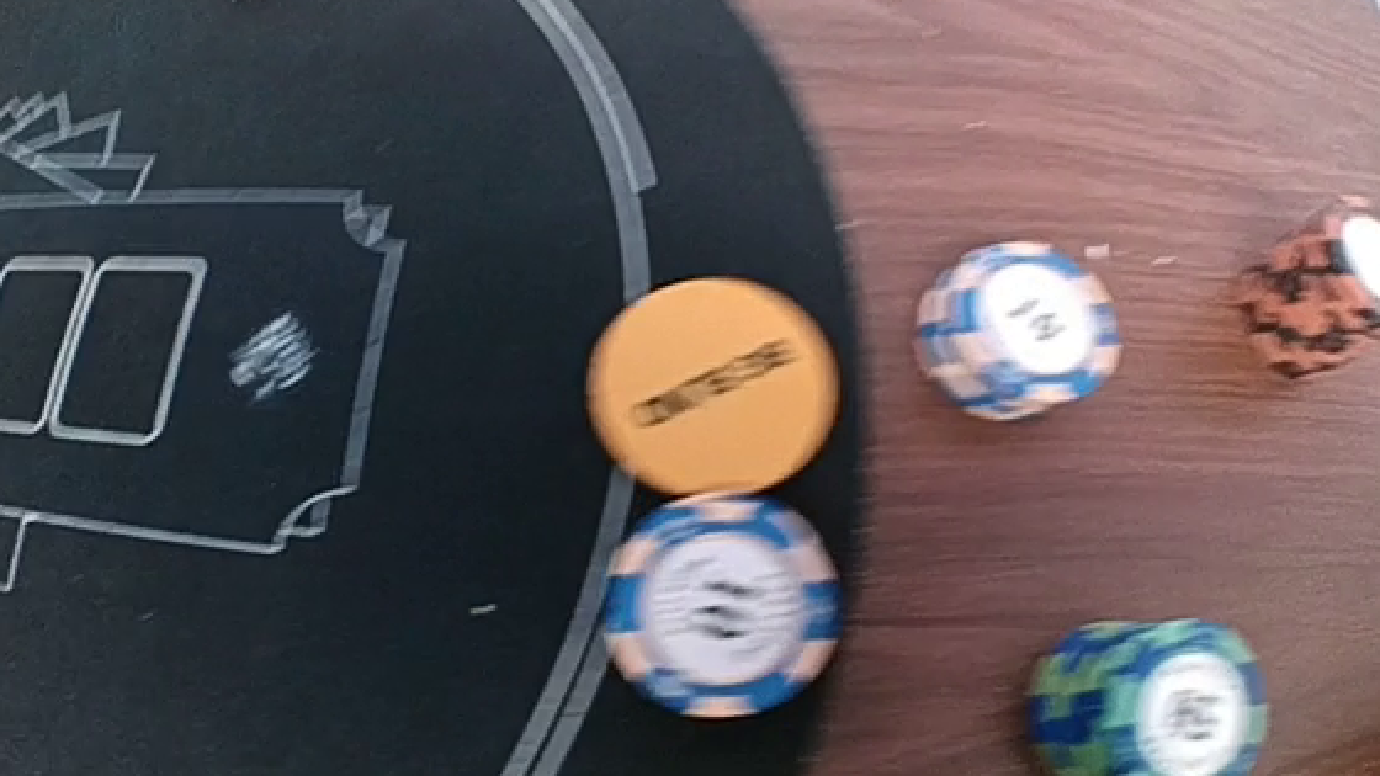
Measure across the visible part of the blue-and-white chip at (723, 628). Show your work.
Physical size ≈ 4.1 cm
Endpoints: (723, 496), (723, 718)
Apparent size = 718 - 496 = 222 px
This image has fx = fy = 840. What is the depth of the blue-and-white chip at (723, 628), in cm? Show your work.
Depth = focal length · physical size / apparent size = 840 · 4.1 / 222 = 15.5 cm
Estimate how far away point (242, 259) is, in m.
0.177
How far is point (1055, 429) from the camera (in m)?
0.186
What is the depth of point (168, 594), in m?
0.149
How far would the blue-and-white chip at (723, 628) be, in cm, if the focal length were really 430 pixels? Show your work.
Depth = focal length · physical size / apparent size = 430 · 4.1 / 222 = 7.9 cm
